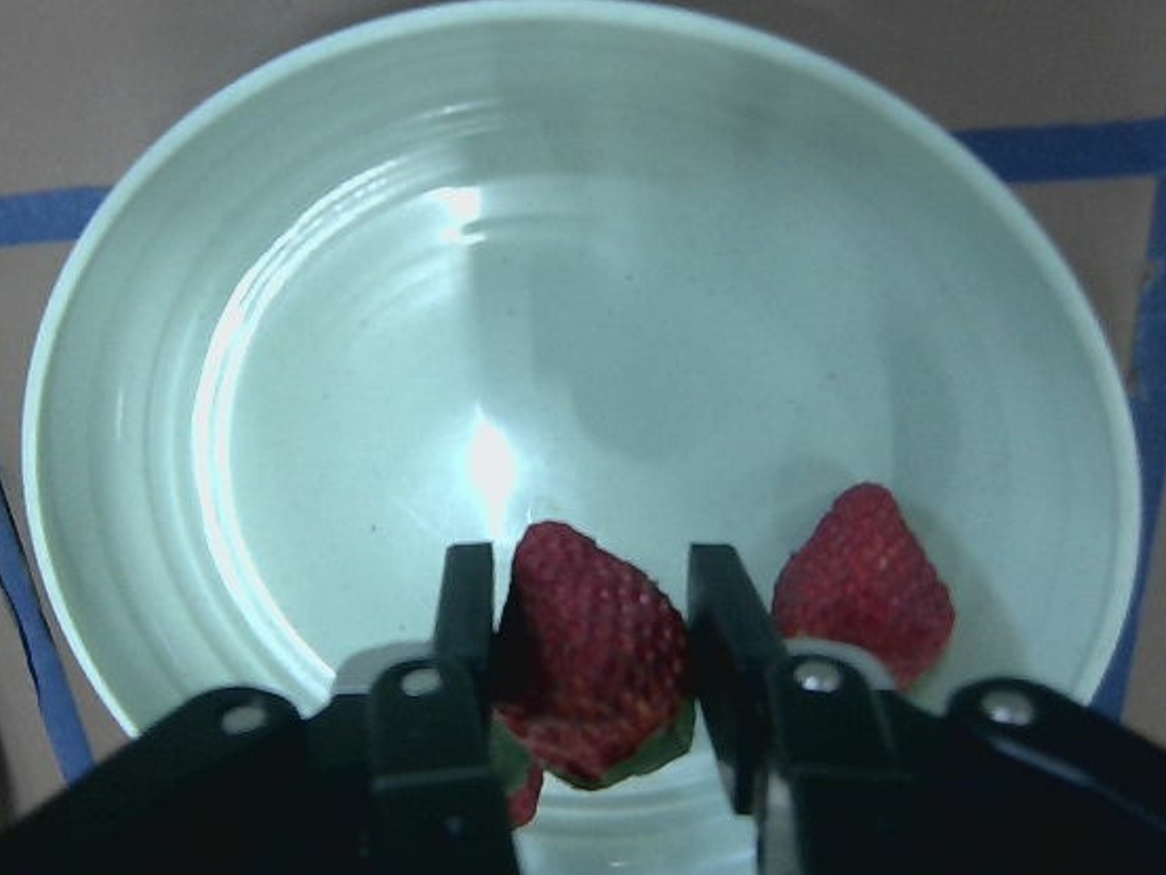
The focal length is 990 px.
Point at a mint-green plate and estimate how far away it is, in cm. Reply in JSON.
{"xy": [621, 270], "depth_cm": 17.8}
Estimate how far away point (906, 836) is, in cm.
7.9
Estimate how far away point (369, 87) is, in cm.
16.0
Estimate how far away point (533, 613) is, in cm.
14.8
